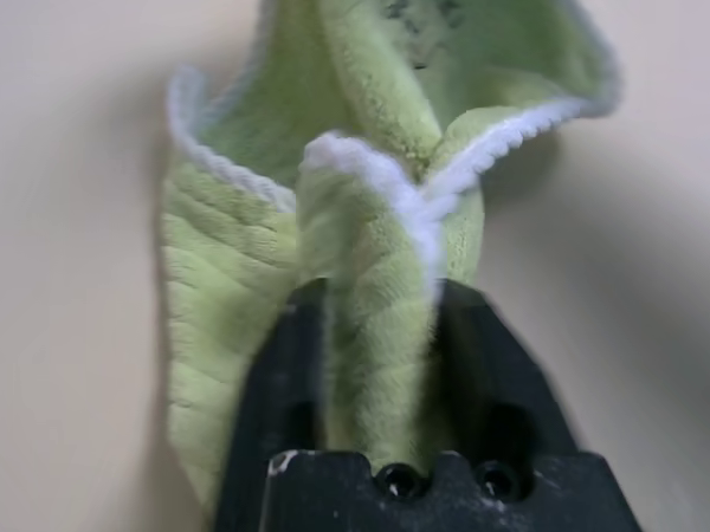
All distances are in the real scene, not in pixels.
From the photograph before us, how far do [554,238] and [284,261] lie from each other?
124 millimetres

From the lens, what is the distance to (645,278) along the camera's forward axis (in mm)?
208

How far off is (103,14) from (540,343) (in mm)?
324

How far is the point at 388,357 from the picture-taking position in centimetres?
10.6

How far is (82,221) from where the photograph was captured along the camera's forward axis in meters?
0.223

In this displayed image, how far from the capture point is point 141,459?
0.564 ft

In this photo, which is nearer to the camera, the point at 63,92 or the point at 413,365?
the point at 413,365

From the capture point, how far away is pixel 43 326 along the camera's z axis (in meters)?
0.197

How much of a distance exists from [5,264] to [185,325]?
108 mm

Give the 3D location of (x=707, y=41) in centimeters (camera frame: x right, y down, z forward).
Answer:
(21.2, -13.5, 28.5)

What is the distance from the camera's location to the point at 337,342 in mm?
113

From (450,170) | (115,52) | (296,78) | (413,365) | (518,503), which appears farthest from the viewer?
(115,52)

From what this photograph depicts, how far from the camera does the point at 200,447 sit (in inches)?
5.96

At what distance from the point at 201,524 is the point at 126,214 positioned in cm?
14.4

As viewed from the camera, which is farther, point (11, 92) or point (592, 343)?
point (11, 92)

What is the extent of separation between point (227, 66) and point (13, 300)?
6.64 inches

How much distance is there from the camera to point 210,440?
152 mm

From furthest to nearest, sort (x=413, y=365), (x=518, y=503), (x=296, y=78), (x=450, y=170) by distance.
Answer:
(x=296, y=78) > (x=450, y=170) > (x=413, y=365) > (x=518, y=503)

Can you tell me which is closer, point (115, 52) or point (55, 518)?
point (55, 518)

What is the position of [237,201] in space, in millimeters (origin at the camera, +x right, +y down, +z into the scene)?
(-46, -25, 183)

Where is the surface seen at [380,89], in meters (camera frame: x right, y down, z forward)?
(0.009, -0.065, 0.173)

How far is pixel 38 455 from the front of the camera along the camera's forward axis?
0.173 metres

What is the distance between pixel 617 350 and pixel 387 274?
0.133 meters
